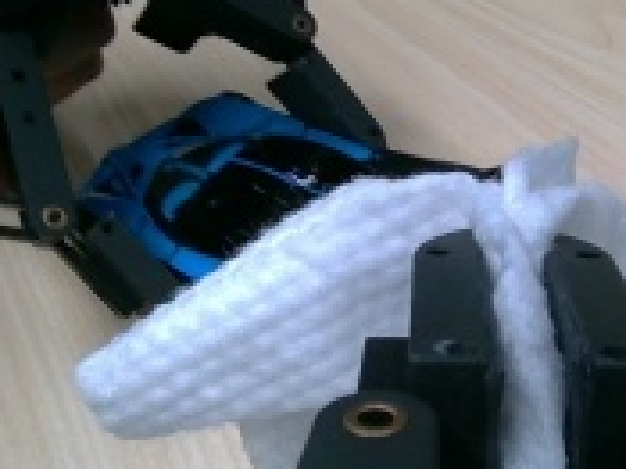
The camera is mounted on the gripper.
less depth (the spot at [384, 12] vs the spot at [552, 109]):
The spot at [552, 109]
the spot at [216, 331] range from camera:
107 millimeters
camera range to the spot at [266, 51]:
221 millimeters
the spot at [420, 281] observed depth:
89 millimeters
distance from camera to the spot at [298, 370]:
111 millimeters
